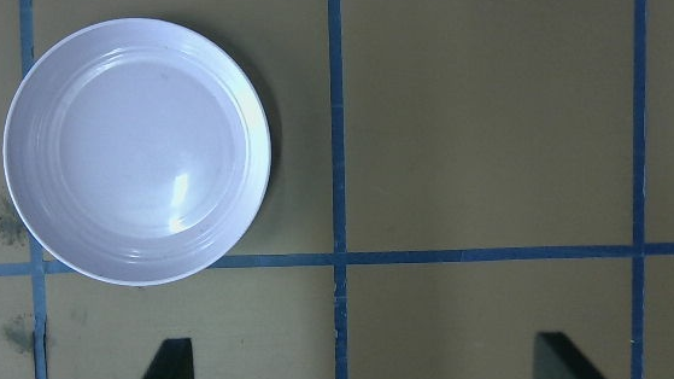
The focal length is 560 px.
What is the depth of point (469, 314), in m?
0.449
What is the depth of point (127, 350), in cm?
44.7
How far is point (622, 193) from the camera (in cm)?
44.7
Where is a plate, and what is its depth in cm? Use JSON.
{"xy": [136, 149], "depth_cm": 43.9}
